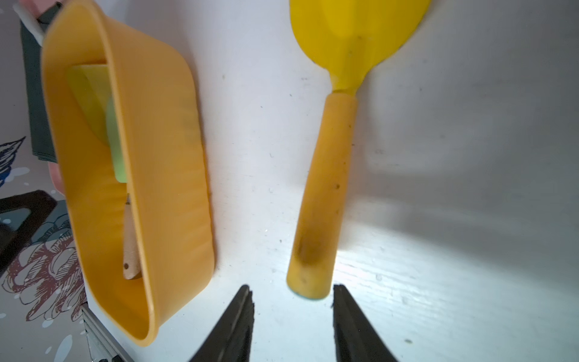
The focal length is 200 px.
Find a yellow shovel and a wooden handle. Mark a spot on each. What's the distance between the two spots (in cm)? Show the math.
Yellow shovel: pixel (348, 34), depth ≈ 10.1 cm
Wooden handle: pixel (312, 260), depth ≈ 10.1 cm
Difference in the image plane ≈ 10.7 cm
Depth difference = 10.1 - 10.1 = 0.0 cm
Total distance = sqrt(difference in the image plane^2 + depth difference^2) = sqrt(10.7^2 + 0.0^2) = 10.7 cm
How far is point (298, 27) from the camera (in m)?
0.107
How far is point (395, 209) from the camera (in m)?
0.110
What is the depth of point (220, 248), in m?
0.193
